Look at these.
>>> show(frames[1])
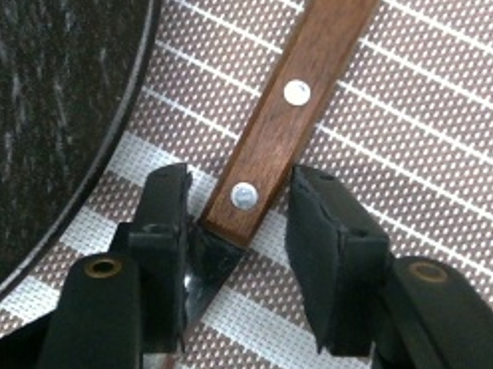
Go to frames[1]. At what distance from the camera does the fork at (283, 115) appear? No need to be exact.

around 0.09 m

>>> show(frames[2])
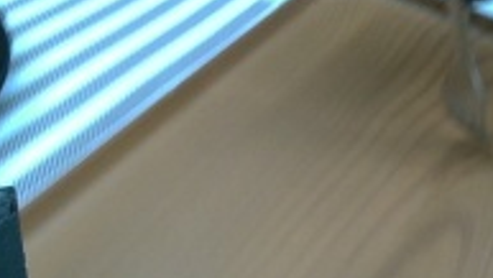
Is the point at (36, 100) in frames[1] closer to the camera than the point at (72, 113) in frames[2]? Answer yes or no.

yes

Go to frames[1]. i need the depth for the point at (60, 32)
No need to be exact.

around 0.10 m

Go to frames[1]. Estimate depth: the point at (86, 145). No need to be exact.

around 0.09 m

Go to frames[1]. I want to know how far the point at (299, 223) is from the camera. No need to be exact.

around 0.09 m

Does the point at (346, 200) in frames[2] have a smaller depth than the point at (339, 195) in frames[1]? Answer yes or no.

no

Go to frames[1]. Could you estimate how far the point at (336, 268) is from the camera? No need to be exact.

around 0.07 m

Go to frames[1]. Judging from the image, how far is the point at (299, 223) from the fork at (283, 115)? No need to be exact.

around 0.02 m

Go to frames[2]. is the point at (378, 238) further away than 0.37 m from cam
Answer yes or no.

no

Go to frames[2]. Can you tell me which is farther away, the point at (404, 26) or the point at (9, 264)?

the point at (404, 26)

